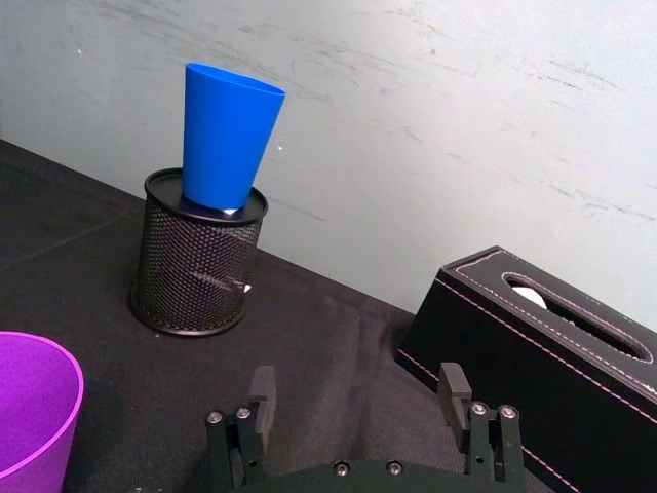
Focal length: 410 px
(1) Not the length, the width: how wide is the blue cup?
Solution: about 4.9cm
(2) Determine the distance from the blue cup @ (231,108) to the black tissue box @ (571,362).
Solution: about 25.9cm
(3) Next: overall length of the blue cup.
Solution: about 9.3cm
